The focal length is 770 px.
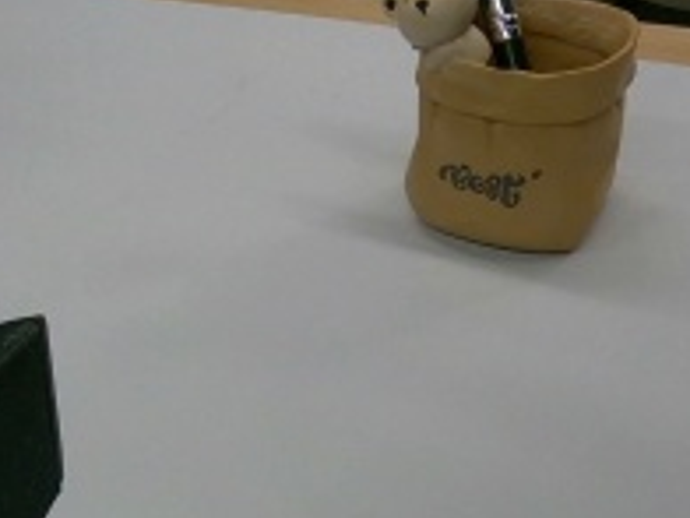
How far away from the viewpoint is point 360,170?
36.3 centimetres

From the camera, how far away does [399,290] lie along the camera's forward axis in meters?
0.293

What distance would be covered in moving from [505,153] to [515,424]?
0.316 feet

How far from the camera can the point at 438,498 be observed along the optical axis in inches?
8.63

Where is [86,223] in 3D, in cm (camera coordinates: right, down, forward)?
(-12.0, -1.6, 35.3)

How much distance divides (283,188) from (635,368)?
7.00 inches

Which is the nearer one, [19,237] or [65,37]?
[19,237]

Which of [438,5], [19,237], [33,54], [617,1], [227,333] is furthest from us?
[617,1]

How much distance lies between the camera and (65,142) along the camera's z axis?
421 millimetres

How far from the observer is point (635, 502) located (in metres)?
0.211

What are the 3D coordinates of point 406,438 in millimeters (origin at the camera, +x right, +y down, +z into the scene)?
(19, 56, 237)

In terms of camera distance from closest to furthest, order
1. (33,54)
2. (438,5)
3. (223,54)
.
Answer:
(438,5)
(223,54)
(33,54)

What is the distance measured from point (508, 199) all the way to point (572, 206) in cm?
2.3

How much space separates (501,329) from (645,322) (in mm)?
49

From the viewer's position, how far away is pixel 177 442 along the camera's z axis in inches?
9.68

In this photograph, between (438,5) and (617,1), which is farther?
(617,1)

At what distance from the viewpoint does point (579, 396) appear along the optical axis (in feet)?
0.798

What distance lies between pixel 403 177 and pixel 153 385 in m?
0.152

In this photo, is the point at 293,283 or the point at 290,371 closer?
the point at 290,371

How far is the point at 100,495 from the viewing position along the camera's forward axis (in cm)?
23.2

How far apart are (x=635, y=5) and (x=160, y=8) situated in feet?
5.453

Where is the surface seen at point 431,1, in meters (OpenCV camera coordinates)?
(0.028, -0.085, 0.259)

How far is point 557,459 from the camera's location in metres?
0.225
